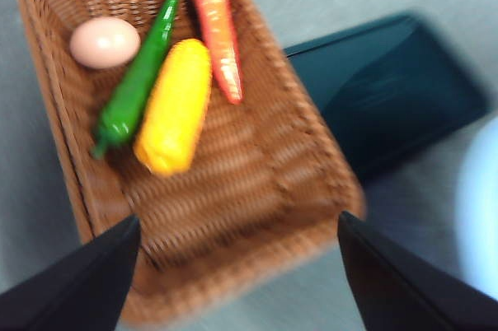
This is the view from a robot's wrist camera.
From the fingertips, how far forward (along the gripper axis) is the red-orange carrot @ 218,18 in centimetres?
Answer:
26.1
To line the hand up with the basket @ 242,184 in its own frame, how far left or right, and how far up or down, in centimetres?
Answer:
right 0.1; down 8.7
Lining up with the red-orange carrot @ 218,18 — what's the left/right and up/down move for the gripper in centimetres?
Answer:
left 2.1; up 5.0
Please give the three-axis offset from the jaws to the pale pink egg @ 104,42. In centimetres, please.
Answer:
left 11.9; up 3.1; forward 22.7
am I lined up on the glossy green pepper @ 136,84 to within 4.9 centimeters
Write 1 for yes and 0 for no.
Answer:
0
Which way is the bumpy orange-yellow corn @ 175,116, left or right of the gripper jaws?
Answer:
left
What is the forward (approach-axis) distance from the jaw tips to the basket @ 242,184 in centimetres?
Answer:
19.1
